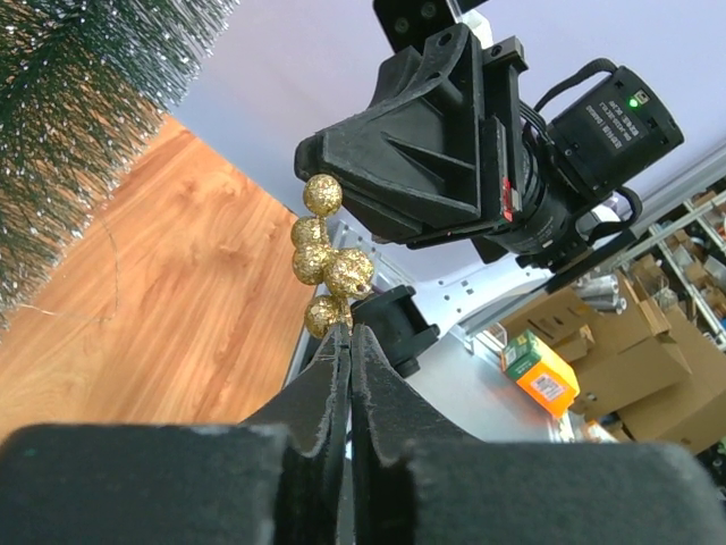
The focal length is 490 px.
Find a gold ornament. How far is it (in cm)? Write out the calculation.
Position in the image: (322, 190)
Edges: (323, 174), (323, 216)
Size in pixels = 216 - 174 = 42 px
Real size ≈ 1.4 cm
Depth = focal length * real size / size in pixels = 490 * 1.4 / 42 = 16.3 cm
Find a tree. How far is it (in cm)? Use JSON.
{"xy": [22, 90], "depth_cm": 19.4}
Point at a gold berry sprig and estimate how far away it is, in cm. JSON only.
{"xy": [339, 267], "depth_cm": 14.5}
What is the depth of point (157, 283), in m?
0.489
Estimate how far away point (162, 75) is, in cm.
19.9
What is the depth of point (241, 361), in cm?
50.4
